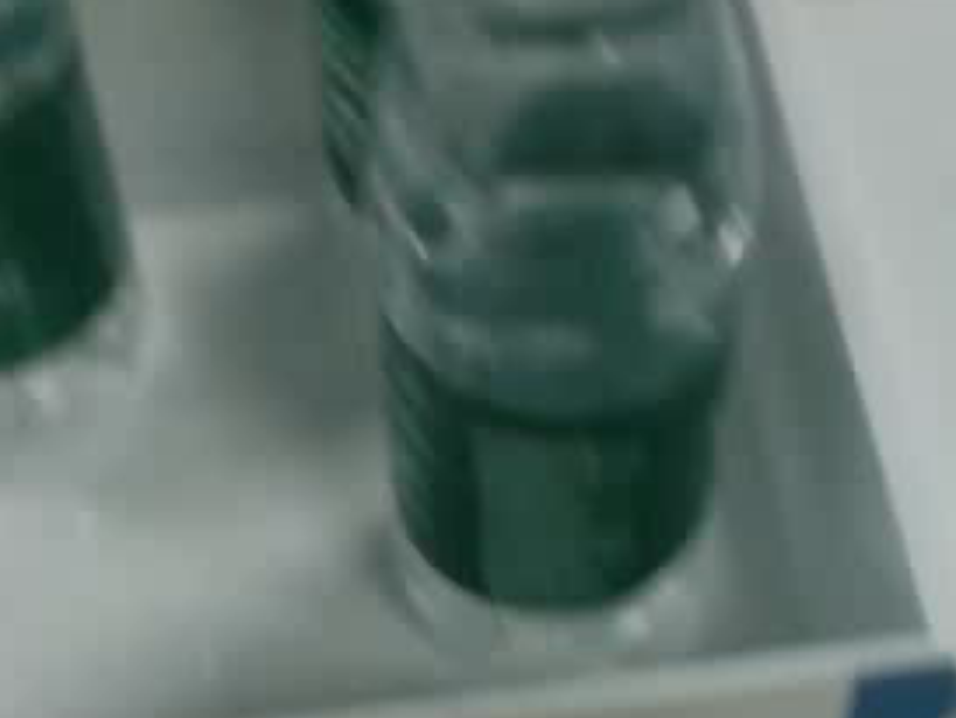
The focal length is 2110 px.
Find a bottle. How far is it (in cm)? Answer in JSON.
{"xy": [565, 110], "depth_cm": 29.1}
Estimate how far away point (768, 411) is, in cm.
42.5
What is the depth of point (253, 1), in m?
0.443
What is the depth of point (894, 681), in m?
0.334
